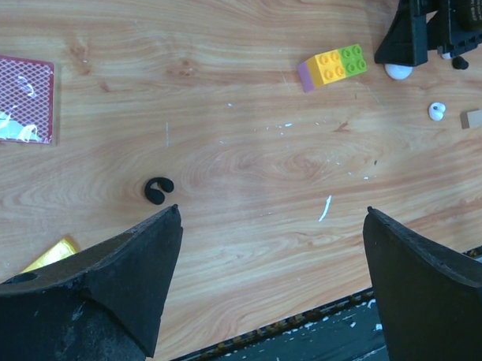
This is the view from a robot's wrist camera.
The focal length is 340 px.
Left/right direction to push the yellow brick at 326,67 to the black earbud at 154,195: left.
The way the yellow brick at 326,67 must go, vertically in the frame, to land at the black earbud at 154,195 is down.
